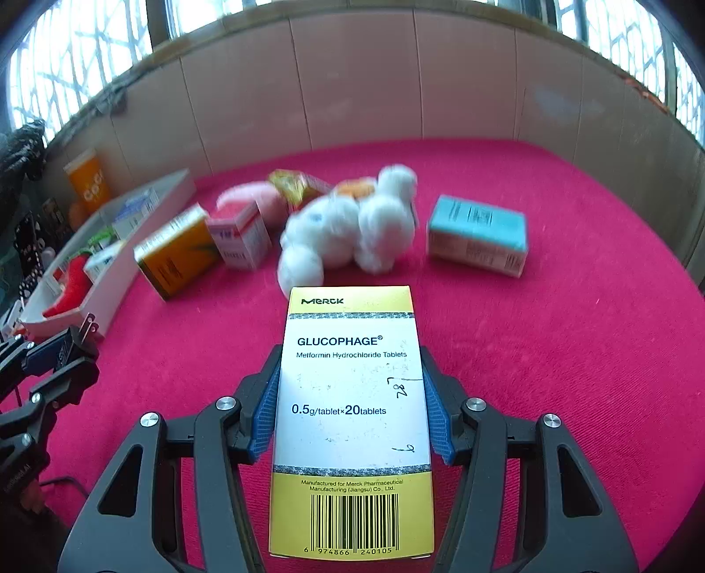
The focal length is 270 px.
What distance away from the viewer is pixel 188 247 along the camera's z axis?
194 millimetres

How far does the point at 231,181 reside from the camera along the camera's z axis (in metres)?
0.378

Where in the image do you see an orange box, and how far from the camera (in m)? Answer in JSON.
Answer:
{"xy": [176, 258], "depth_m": 0.190}

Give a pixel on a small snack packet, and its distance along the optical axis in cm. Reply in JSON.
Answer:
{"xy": [295, 185], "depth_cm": 19.5}

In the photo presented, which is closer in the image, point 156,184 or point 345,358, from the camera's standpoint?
point 345,358

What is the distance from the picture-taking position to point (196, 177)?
1.429 feet

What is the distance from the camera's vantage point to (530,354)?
0.410ft

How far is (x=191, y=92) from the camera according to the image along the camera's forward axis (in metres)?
0.318

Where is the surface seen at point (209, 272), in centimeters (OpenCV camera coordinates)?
(-12.4, -1.4, 21.9)

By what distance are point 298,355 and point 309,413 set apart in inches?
0.93

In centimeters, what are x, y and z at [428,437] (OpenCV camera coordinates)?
(2.7, 5.1, 8.0)

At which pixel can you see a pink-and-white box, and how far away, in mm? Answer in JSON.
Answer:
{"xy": [240, 240], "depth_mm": 190}

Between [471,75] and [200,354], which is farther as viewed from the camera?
[471,75]

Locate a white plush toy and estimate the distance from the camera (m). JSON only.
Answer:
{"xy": [347, 233], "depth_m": 0.164}

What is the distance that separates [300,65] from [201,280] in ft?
1.201

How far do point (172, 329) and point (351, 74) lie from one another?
42.9cm

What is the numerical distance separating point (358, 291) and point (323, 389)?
0.153 ft

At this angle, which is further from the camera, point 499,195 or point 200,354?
point 499,195

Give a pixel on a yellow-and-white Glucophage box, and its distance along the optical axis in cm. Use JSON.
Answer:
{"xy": [352, 396], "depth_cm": 9.0}

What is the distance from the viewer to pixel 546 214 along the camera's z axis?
217mm

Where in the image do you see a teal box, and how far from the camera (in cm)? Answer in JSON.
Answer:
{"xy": [477, 235], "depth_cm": 16.2}

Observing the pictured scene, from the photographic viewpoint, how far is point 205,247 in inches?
8.18

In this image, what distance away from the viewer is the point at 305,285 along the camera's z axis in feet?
0.512
